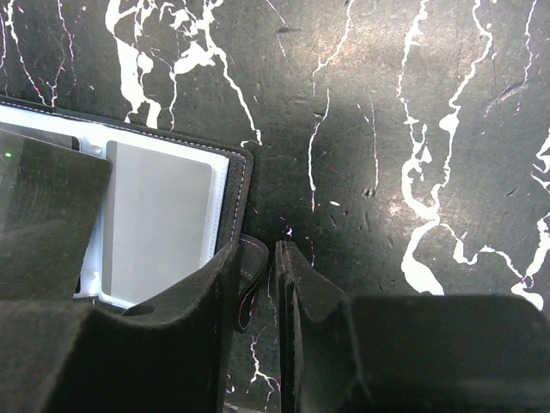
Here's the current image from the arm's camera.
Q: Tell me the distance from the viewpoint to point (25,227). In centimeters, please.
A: That's 15.7 cm.
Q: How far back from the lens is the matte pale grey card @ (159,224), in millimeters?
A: About 164 mm.
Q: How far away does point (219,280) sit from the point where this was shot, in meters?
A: Point (219,280) sits about 0.098 m away.
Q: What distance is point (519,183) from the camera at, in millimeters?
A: It's 139 mm away.
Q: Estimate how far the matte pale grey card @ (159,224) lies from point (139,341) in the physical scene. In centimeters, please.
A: My estimate is 12.7 cm.
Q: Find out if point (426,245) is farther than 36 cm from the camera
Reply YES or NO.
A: NO.
